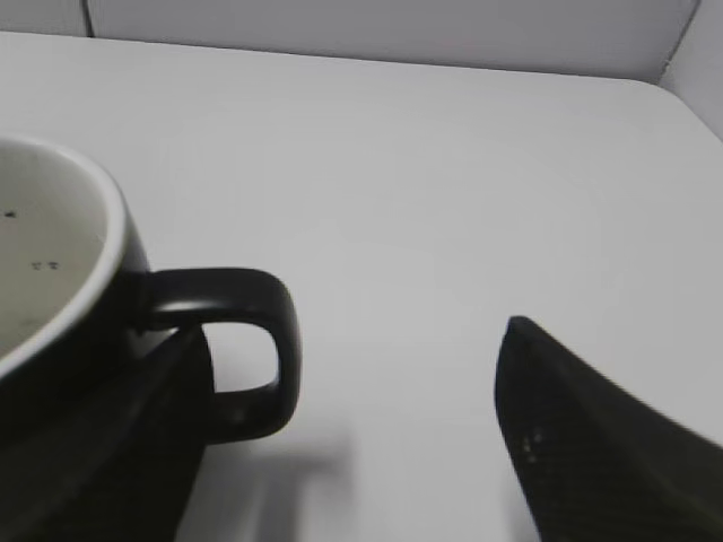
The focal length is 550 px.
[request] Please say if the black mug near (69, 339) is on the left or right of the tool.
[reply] Left.
